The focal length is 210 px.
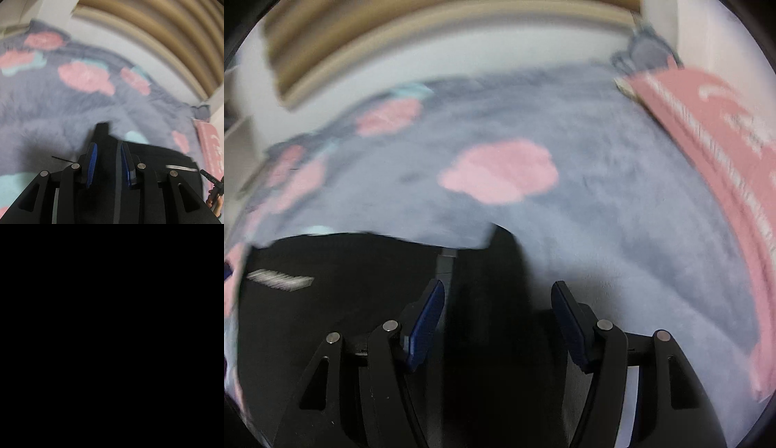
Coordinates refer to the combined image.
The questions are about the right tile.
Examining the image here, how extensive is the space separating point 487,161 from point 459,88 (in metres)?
0.357

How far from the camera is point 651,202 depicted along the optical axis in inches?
8.21

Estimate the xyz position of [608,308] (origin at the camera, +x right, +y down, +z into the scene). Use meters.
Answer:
(0.092, 0.067, 0.153)

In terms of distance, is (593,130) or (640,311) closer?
(640,311)

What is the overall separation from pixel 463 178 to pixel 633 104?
42.8 cm

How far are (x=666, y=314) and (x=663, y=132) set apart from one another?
349mm

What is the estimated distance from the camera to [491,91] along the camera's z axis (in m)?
0.445

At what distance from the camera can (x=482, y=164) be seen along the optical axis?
11.18 inches

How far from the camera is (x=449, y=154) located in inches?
12.30

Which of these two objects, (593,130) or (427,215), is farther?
(593,130)

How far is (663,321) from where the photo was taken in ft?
0.433

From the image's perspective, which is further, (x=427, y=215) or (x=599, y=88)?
(x=599, y=88)

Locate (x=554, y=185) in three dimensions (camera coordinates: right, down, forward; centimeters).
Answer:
(6.7, -5.2, 24.3)

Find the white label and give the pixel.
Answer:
(279, 279)

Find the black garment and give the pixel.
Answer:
(344, 275)

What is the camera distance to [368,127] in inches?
18.13

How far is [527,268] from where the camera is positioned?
18.7 cm

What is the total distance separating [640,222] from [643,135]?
213mm

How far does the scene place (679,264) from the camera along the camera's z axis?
15.8 centimetres
